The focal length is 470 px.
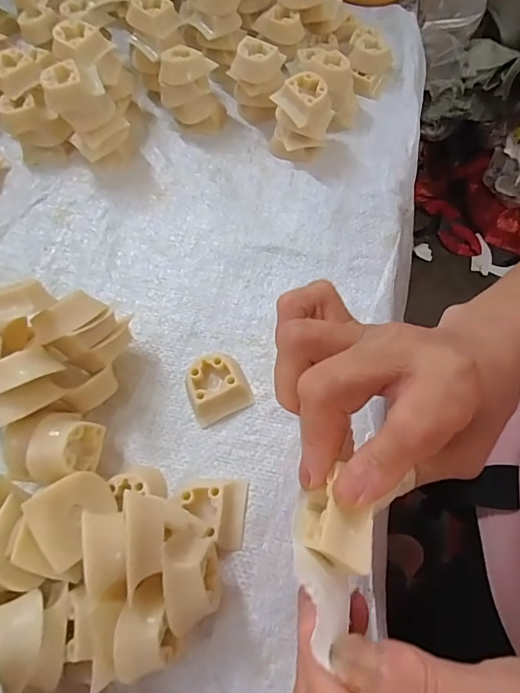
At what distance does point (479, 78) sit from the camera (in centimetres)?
98.6

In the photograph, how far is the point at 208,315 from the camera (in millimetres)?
357

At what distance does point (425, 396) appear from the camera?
6.03 inches

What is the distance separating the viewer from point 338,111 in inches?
16.03

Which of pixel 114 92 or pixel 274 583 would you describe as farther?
pixel 114 92

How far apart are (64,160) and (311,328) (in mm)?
363

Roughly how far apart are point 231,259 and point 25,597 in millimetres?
238

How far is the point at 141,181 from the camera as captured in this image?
0.42 m

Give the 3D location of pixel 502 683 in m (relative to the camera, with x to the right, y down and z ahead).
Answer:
(0.075, 0.100, 0.143)

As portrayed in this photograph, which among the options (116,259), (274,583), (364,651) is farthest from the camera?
(116,259)

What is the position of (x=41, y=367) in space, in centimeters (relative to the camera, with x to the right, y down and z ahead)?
(-11.7, 0.8, 28.6)

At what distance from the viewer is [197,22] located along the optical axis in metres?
0.42

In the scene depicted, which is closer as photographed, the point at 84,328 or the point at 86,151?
the point at 84,328

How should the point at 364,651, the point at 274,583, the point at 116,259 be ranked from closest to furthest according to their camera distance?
the point at 364,651 < the point at 274,583 < the point at 116,259

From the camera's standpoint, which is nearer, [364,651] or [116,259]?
[364,651]

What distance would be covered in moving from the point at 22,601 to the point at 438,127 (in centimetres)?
126.5

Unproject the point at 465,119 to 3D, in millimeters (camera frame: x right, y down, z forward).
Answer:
(545, -601, 1098)

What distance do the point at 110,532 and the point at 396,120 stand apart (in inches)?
15.76

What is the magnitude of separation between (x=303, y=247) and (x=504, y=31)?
115.9 cm

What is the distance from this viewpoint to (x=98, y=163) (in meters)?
0.42

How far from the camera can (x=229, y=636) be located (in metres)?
0.27

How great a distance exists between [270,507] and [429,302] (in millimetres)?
917

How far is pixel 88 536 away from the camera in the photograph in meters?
0.24
